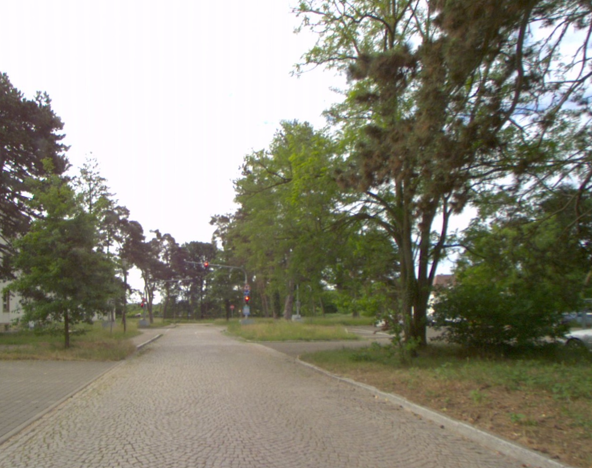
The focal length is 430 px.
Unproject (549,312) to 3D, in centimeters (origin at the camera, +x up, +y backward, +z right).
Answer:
(-240, -1409, 693)

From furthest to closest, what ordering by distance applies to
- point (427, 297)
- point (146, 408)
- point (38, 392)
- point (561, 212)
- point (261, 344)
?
point (261, 344) → point (427, 297) → point (561, 212) → point (38, 392) → point (146, 408)

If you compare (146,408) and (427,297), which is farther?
(427,297)

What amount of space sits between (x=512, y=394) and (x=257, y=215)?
35.6 ft

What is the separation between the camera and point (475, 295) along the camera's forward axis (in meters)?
14.6

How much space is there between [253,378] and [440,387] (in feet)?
15.1

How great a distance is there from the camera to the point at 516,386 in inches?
309

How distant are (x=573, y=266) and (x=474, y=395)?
7.00 meters

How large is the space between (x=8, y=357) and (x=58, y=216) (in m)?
6.19

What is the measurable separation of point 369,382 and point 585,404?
4.02 metres

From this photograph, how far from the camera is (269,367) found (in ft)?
44.1

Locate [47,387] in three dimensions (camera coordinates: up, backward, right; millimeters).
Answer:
(-3654, -9056, -6093)

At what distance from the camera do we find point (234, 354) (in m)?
17.1

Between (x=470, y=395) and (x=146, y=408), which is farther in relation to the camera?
(x=470, y=395)

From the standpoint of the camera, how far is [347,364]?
1246 cm

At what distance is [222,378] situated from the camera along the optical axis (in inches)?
415

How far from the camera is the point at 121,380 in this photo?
34.0 feet

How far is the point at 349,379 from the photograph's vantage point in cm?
1064

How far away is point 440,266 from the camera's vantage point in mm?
15389

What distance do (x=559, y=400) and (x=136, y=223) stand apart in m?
63.2

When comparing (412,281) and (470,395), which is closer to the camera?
(470,395)

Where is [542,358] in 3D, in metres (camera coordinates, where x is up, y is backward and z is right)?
(-3.51, -13.19, 6.47)

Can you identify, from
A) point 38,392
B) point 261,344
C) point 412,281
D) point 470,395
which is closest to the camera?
point 470,395
